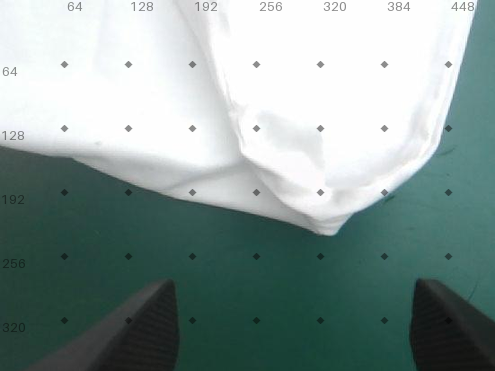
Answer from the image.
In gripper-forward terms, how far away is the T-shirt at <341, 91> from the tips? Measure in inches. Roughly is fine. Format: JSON {"estimate_in": 4}
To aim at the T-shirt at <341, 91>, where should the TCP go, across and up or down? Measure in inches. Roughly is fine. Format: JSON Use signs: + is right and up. {"right_in": 1, "up_in": 2}
